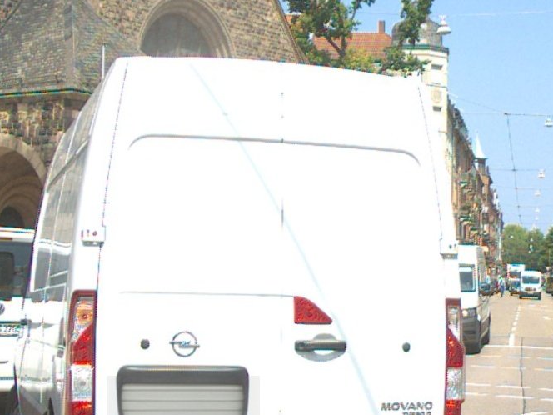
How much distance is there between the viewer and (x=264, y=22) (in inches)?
2492

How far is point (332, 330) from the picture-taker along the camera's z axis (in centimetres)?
644

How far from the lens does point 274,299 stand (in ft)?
20.9

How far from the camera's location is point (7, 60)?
4611cm

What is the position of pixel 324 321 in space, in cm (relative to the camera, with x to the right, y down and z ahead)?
(23, 52, 646)

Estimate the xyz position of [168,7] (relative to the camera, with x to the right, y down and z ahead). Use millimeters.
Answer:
(-4466, -8033, 58021)

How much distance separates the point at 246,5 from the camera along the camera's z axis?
62.0 m

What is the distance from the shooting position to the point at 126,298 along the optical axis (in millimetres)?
6275

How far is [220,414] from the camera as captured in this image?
20.7ft

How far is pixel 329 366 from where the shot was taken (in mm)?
6446

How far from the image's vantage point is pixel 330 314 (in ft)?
21.0

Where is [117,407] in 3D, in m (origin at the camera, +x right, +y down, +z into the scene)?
(-0.72, 0.87, 6.24)
